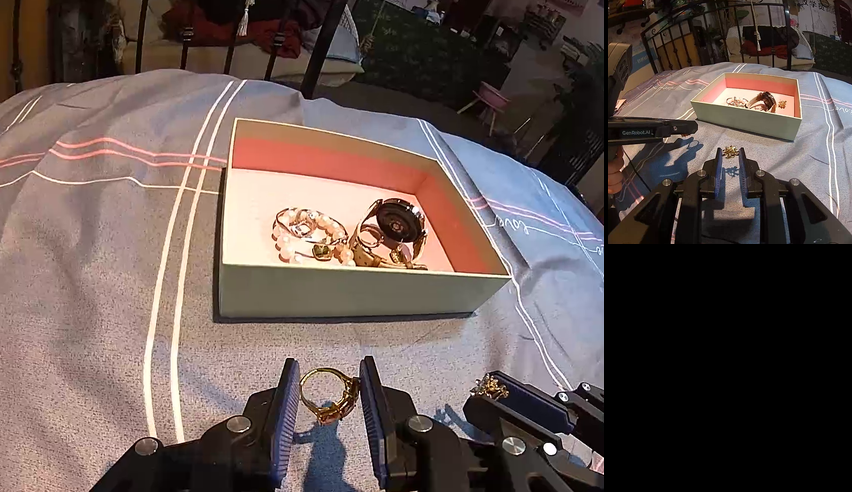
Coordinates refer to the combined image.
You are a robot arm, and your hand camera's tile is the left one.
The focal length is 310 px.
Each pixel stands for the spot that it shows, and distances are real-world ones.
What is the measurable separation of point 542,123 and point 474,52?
90.8cm

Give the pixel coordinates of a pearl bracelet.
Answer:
(310, 236)

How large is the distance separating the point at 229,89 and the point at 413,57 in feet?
7.898

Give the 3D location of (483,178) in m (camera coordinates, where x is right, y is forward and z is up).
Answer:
(0.263, 0.395, 0.107)

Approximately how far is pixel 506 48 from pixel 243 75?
9.249 ft

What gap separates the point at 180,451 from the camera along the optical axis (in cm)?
6.6

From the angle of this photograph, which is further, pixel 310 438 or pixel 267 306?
pixel 267 306

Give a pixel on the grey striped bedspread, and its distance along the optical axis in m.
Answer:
[79,300], 0.143 m

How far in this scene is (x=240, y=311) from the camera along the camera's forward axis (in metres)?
0.165

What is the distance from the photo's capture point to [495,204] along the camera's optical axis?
0.352 meters

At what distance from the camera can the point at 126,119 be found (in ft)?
0.814

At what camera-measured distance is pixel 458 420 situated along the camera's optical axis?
0.496 feet

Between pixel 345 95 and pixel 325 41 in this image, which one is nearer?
pixel 325 41

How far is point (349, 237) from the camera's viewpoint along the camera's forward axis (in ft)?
0.797

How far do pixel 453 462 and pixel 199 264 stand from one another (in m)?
0.172

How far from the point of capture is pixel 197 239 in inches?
7.89

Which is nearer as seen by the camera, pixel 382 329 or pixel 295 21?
pixel 382 329

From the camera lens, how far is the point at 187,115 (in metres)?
0.291

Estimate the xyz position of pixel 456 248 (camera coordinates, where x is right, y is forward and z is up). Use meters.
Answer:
(0.136, 0.252, 0.001)
